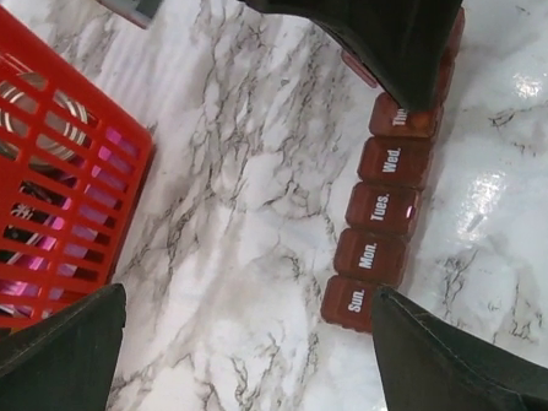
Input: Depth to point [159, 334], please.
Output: 34.7 cm
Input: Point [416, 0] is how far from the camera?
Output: 22.4 cm
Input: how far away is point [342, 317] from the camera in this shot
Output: 26.8 cm
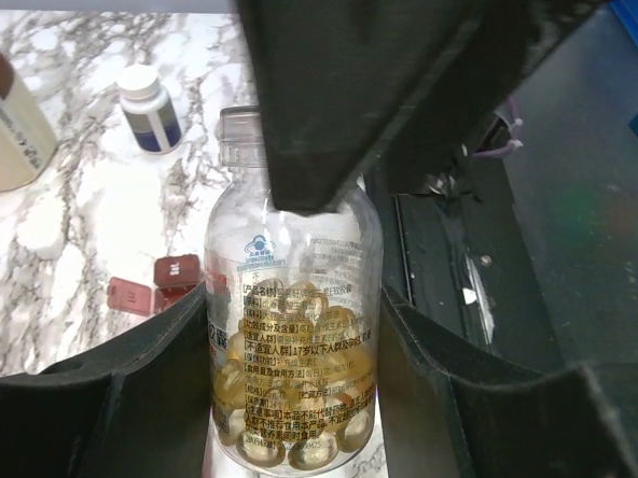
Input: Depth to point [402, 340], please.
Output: 9.2 cm
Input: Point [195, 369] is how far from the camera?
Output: 11.0 cm
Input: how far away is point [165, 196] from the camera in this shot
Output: 44.6 cm
